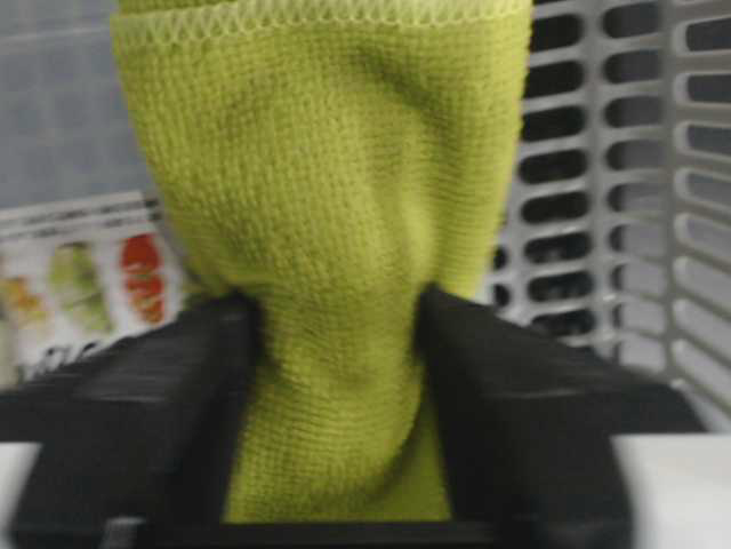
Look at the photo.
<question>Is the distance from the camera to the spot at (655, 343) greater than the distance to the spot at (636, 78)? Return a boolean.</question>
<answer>true</answer>
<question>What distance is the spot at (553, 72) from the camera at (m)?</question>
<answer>approx. 0.230m</answer>
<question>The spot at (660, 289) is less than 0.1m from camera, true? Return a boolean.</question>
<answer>false</answer>
